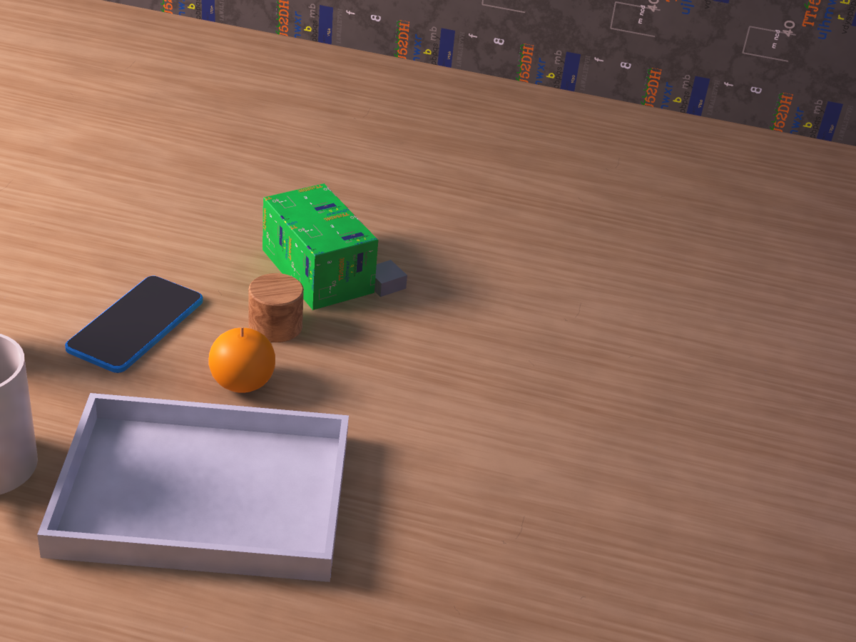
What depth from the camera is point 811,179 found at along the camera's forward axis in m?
1.60

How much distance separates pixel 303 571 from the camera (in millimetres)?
1008

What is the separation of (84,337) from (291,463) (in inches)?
10.15

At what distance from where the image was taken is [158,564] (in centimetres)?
100.9

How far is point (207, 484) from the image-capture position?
1084 millimetres

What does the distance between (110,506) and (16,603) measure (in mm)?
115

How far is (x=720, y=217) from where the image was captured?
1512mm

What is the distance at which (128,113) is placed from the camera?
1585mm

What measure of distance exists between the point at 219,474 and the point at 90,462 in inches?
4.34

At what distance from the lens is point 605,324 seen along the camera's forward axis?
4.334 ft

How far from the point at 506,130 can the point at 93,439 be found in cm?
74.1

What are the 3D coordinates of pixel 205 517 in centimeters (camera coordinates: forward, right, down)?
(105.4, -18.5, 16.3)

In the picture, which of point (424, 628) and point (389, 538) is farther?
point (389, 538)

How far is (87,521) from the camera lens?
3.408ft

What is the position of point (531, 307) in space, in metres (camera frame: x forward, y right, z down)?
(1.334, 0.108, -0.015)

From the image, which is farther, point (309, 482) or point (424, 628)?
point (309, 482)

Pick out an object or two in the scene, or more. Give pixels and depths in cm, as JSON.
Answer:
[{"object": "tray", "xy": [199, 488], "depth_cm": 107.9}, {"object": "block", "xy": [389, 278], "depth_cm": 132.3}]

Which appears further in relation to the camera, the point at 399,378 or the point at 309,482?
the point at 399,378
